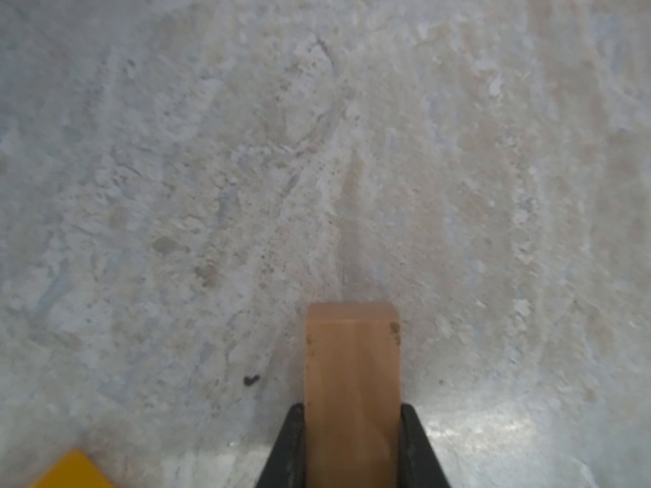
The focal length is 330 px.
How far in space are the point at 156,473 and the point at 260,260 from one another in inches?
2.65

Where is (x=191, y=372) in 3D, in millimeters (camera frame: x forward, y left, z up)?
(100, 38, -34)

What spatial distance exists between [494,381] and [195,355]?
88 millimetres

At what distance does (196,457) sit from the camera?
10.4cm

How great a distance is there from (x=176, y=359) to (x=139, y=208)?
4.1 centimetres

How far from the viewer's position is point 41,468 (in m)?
0.105

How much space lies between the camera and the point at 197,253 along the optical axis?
0.311 feet

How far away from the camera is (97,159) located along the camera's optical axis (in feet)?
0.302

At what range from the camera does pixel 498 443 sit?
10.1 cm

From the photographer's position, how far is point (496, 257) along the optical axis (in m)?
0.093

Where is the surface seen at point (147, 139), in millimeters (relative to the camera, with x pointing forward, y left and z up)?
(91, 46, 26)

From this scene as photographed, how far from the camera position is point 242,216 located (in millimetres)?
93

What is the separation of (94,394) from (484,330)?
11.3 cm

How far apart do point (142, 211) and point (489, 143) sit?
9.6cm

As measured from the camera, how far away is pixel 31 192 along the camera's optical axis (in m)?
0.094

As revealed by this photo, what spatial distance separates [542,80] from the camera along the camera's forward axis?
85 mm

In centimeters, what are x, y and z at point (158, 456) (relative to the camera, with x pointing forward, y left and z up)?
(10.4, 4.8, -5.8)

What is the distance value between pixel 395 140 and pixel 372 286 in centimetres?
3.9
